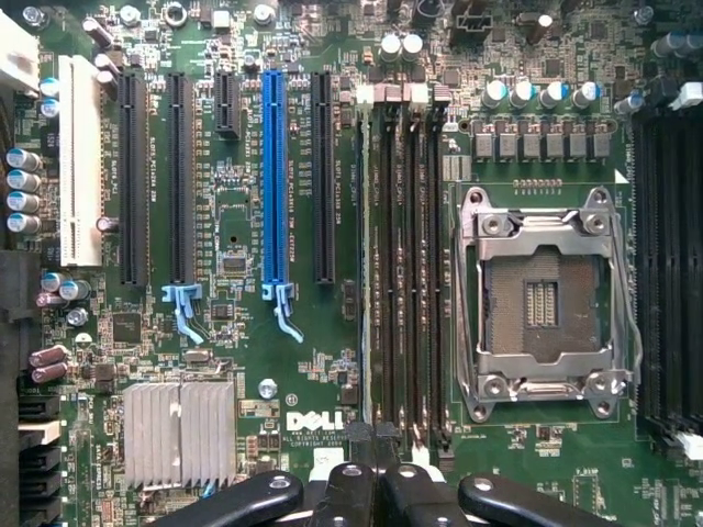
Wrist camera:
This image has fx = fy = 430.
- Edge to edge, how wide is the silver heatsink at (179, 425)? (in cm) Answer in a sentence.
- To fit around the silver heatsink at (179, 425), the fingers should spread 4.5 centimeters.
